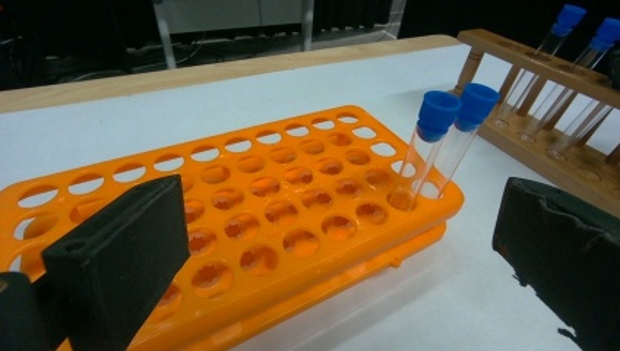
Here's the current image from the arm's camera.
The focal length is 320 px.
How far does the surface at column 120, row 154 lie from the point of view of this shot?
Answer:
271 mm
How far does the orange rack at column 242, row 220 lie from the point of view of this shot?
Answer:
169 mm
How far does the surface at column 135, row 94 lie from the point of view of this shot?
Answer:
380 mm
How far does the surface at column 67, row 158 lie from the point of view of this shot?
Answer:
262 mm
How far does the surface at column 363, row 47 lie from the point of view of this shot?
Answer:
557 mm
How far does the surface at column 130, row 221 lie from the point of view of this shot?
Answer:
65 mm
